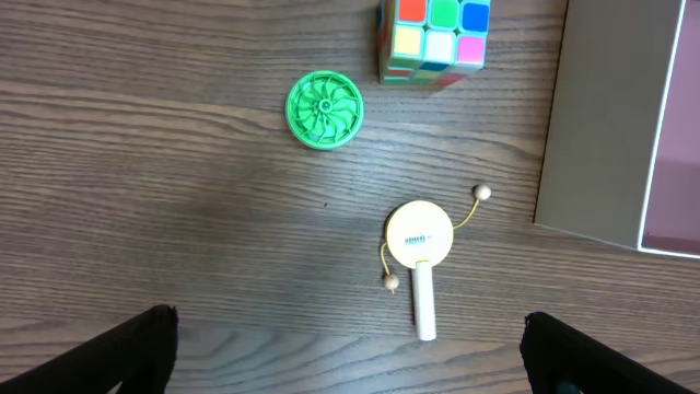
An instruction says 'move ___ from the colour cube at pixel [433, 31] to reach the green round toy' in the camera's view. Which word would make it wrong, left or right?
right
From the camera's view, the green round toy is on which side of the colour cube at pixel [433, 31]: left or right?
left
